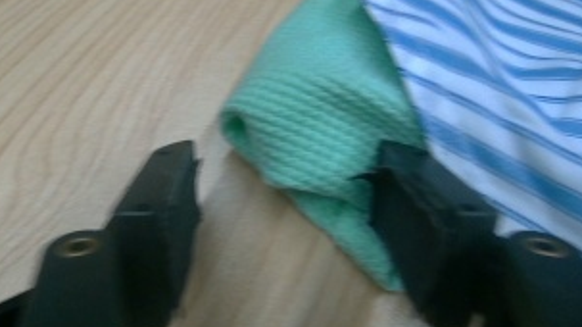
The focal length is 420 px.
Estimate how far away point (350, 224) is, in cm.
10.5
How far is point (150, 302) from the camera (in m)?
0.073
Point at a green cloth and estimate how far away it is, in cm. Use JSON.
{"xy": [312, 135], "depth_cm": 10.2}
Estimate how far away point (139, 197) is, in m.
0.075
